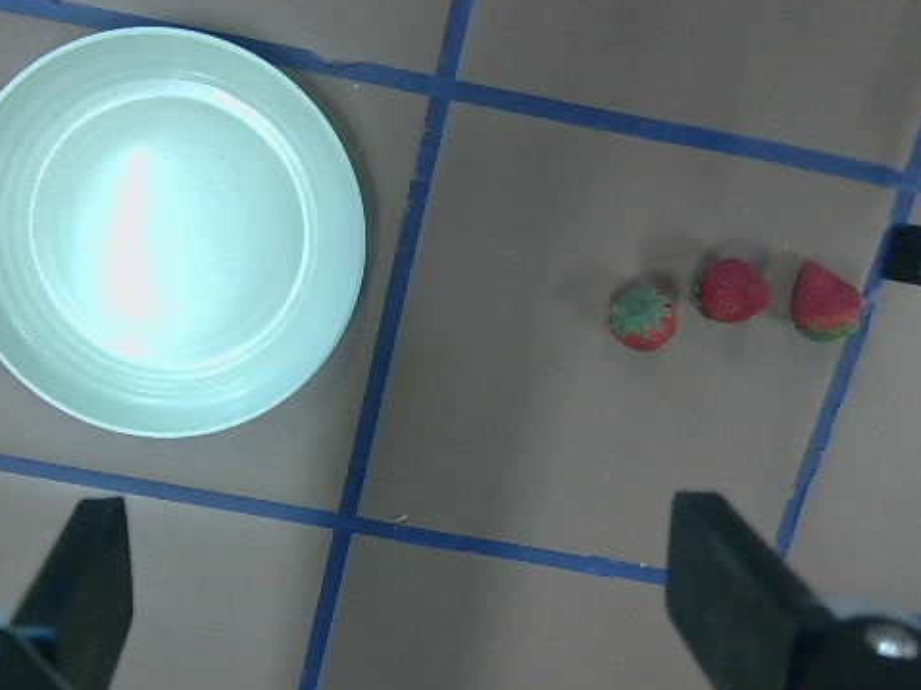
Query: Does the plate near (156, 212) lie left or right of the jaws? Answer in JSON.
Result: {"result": "left"}
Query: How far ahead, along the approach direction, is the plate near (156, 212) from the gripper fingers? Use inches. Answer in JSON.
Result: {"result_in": 11.4}
